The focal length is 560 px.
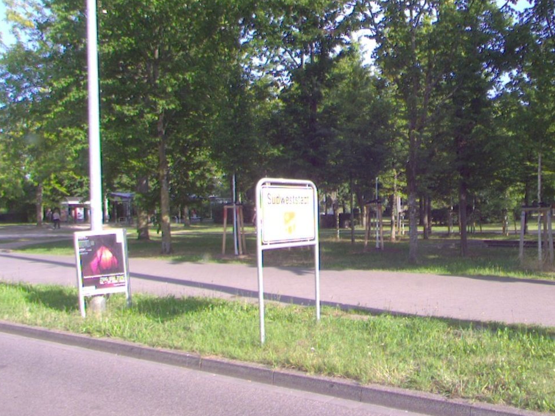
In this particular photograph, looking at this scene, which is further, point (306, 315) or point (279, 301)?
point (279, 301)

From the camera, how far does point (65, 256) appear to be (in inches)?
722

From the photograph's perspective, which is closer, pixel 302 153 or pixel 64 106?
pixel 302 153

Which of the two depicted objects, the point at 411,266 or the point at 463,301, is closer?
the point at 463,301

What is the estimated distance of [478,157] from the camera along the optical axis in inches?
589

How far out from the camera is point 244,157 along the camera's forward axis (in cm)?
1698

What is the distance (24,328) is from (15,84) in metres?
16.6

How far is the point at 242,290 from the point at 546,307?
16.9ft

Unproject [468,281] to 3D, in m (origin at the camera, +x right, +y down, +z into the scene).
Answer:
(3.36, 1.25, 9.56)

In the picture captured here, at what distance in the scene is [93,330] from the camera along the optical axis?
7.72 metres

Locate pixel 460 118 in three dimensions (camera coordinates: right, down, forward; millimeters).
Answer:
(5248, -2505, 15631)

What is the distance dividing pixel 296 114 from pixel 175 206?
8172mm

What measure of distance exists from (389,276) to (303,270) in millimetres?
2199

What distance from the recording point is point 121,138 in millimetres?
18968

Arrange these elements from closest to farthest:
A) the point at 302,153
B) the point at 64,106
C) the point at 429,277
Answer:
the point at 429,277, the point at 302,153, the point at 64,106

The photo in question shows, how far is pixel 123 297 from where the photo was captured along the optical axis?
9.62 m

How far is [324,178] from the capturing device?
15106mm

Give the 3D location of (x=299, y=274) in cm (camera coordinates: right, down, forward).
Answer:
(46, 131, 1152)

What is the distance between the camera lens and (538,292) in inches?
319

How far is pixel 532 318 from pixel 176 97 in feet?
46.6

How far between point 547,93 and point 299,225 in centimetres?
676

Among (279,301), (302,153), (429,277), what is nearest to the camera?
(279,301)

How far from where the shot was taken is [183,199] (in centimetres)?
2307
